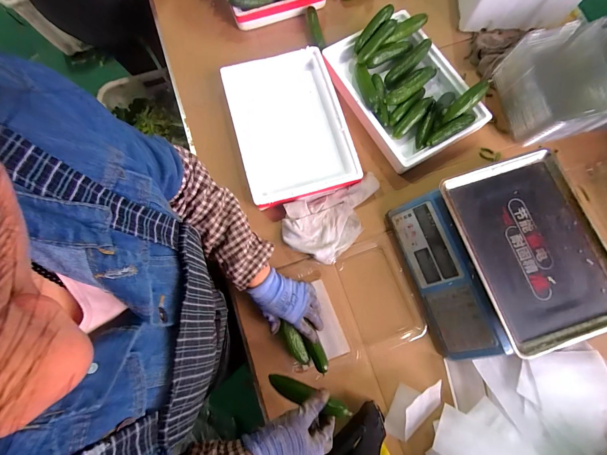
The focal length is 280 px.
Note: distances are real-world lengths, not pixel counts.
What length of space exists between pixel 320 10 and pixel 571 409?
3.507ft

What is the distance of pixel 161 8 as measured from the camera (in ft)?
2.986

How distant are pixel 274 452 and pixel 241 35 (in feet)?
3.103

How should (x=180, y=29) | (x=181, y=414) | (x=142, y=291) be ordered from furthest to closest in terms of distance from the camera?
(x=180, y=29), (x=181, y=414), (x=142, y=291)

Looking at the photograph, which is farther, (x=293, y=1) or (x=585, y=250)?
(x=293, y=1)

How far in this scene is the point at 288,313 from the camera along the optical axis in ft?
1.664

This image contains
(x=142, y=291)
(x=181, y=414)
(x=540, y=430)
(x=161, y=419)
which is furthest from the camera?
(x=540, y=430)

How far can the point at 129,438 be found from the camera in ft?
0.730

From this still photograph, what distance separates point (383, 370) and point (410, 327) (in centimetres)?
10.3

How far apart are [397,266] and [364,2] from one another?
0.702 meters

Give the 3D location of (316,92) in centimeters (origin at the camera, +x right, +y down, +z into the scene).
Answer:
(3.2, -33.5, 70.2)

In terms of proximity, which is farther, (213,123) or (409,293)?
(213,123)

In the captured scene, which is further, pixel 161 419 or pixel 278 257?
pixel 278 257

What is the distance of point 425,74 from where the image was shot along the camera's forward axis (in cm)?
65.2

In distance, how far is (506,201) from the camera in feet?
1.801

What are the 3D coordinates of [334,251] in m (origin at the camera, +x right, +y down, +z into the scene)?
(0.066, 0.051, 0.610)

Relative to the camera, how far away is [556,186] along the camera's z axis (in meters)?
0.554

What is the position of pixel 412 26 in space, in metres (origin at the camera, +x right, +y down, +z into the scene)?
(0.266, -0.492, 0.690)

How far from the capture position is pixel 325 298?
597 millimetres

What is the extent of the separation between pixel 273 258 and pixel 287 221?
8.8cm

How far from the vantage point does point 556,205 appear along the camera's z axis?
1.789ft

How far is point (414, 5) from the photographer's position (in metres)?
0.817

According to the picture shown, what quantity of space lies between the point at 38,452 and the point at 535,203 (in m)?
0.741
